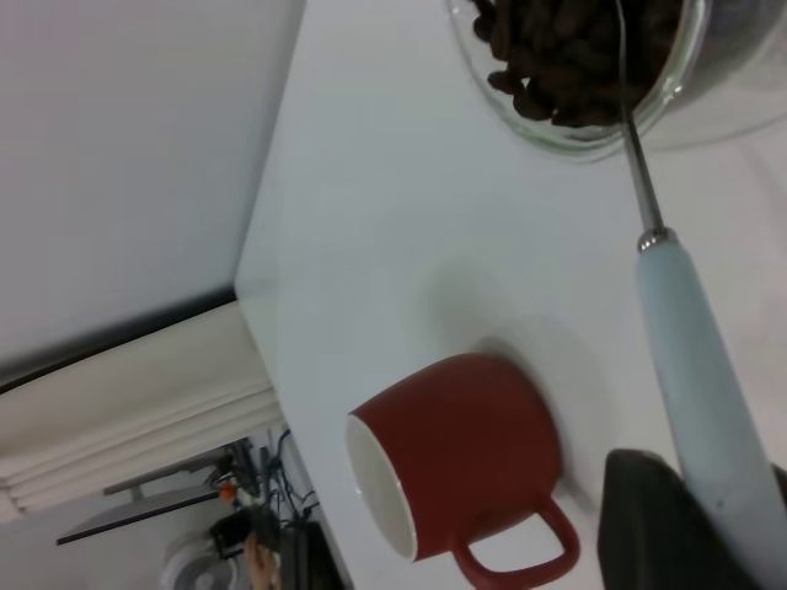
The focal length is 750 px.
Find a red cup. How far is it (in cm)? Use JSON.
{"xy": [455, 449], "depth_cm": 34.9}
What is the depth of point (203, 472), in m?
2.126
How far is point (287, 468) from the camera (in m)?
1.501
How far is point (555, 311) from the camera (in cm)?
34.2
